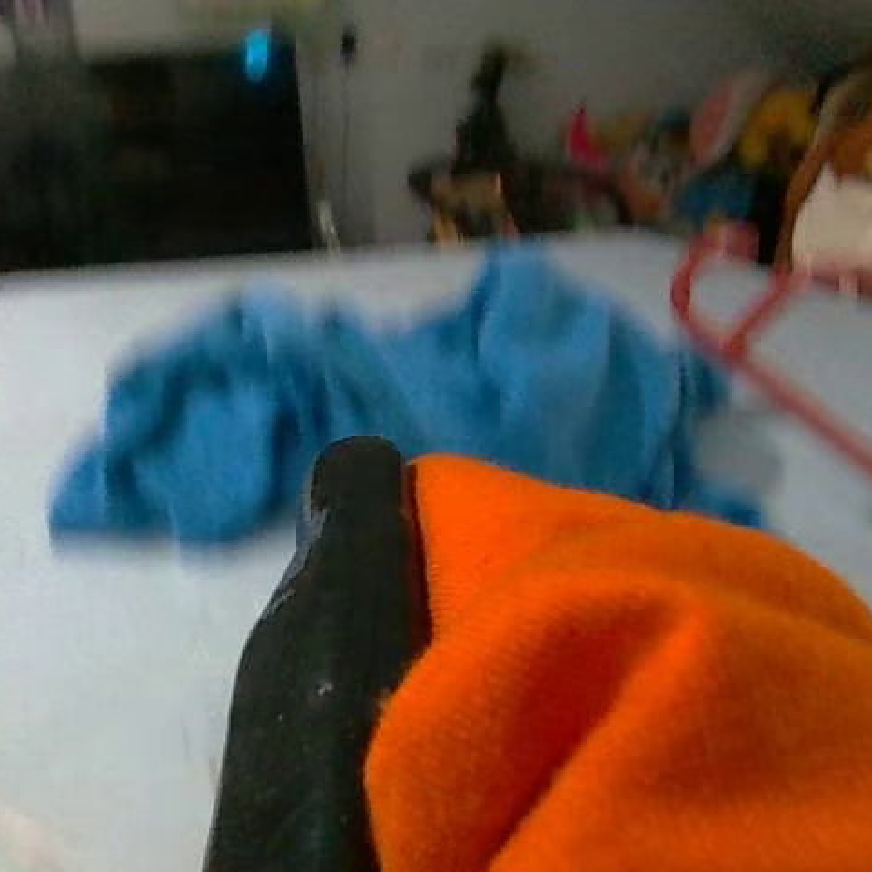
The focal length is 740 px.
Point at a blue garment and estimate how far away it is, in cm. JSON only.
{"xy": [533, 380], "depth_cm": 30.6}
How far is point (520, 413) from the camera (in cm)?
29.5
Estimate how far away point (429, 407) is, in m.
0.301
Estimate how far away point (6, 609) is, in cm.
30.3
